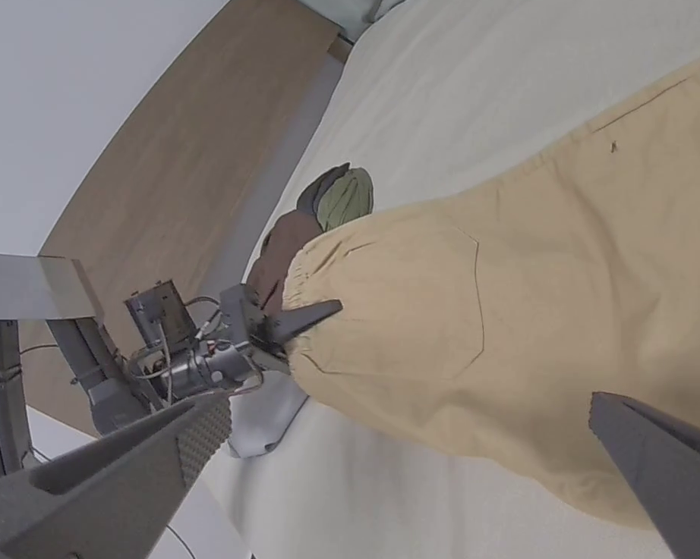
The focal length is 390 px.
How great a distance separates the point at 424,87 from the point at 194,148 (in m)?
0.721

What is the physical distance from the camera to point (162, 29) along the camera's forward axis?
1073 mm

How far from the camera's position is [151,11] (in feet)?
3.466

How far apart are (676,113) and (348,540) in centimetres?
43.1

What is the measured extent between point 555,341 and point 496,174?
187mm

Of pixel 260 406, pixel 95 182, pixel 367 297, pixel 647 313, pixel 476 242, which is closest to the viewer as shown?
pixel 647 313

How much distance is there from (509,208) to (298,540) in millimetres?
395

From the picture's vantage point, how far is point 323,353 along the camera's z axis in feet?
1.182

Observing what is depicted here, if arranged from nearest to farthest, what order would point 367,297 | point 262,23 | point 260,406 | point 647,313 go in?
point 647,313, point 367,297, point 260,406, point 262,23

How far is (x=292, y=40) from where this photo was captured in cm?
122.7

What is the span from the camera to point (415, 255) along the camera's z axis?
0.333 meters

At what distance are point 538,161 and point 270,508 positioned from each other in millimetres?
492

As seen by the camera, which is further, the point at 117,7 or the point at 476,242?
the point at 117,7

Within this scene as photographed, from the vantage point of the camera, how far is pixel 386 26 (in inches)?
42.01

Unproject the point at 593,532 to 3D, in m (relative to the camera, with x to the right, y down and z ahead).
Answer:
(0.123, 0.142, 0.173)

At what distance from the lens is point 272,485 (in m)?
0.483

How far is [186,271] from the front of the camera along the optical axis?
3.276 ft

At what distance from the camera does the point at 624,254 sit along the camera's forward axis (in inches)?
7.98

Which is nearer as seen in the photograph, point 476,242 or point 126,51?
point 476,242

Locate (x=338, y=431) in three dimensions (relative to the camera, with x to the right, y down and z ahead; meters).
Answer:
(-0.015, 0.160, 0.414)

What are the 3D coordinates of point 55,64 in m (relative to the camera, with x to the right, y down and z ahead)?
(-0.893, -0.572, 0.911)

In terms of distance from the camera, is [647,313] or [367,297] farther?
[367,297]

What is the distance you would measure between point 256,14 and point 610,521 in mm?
1519
